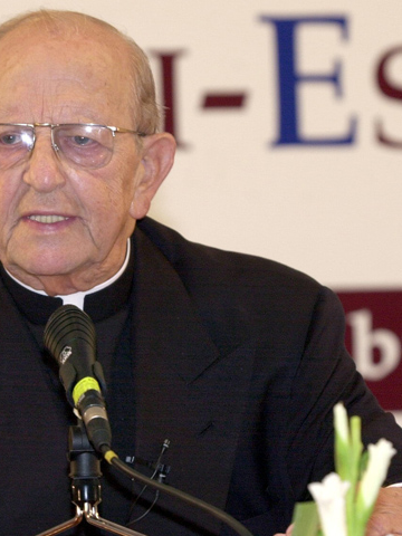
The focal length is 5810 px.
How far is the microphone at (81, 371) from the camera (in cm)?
470.7
